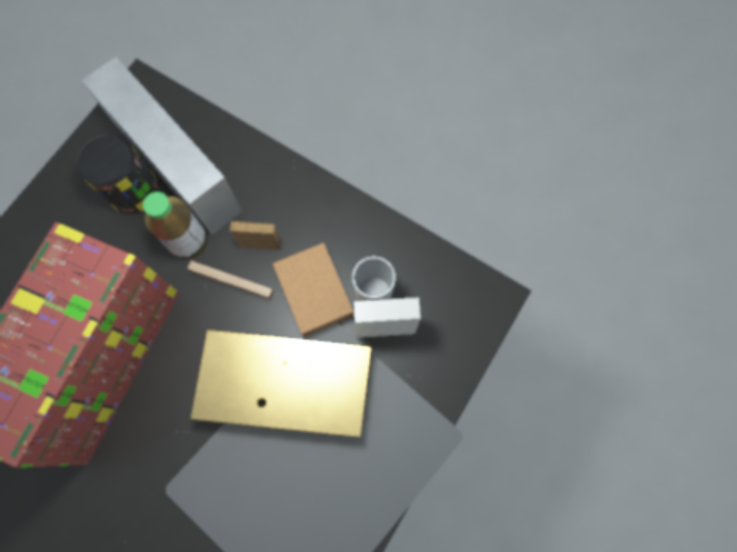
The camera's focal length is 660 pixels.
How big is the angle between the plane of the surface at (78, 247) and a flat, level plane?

0°

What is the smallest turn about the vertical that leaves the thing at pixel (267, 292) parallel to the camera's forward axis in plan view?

69°

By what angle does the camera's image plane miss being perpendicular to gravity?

15°

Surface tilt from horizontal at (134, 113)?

0°

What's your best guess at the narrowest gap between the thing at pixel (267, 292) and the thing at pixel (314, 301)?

1.5 centimetres

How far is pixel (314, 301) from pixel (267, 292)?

6.8 centimetres

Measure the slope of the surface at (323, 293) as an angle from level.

0°

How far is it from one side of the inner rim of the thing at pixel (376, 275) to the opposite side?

5.1 centimetres

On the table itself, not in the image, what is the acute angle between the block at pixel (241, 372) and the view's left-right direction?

7°

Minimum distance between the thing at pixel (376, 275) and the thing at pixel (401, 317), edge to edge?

0.8 centimetres

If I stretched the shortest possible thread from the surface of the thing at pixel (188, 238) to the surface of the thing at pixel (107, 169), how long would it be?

4.9 centimetres

